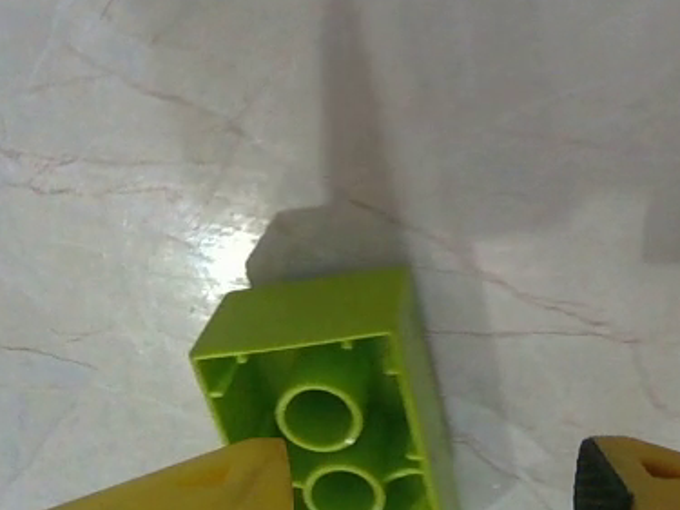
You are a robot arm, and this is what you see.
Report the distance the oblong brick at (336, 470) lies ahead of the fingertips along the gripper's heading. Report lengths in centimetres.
about 2.0cm
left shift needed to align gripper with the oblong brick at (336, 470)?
yes
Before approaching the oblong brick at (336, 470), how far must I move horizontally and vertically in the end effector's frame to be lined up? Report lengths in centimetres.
1.6cm to the left, 2.1cm down
